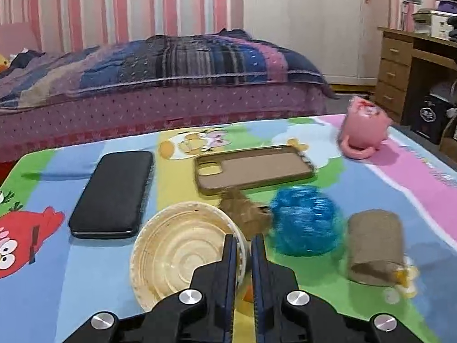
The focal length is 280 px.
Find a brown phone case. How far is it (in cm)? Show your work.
Location: (259, 166)
Edges: (195, 176), (306, 158)
Size in pixels = sqrt((306 - 195)^2 + (176 - 158)^2) = 112 px
Real size: about 15.4 cm
Distance from the camera = focal length * real size / size in pixels = 280 * 15.4 / 112 = 38.5 cm
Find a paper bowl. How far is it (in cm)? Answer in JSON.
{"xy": [183, 239], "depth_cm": 14.1}
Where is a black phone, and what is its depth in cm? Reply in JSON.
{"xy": [110, 208], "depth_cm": 27.7}
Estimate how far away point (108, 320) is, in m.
0.063
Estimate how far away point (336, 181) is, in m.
0.347
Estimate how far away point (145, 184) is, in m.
0.319
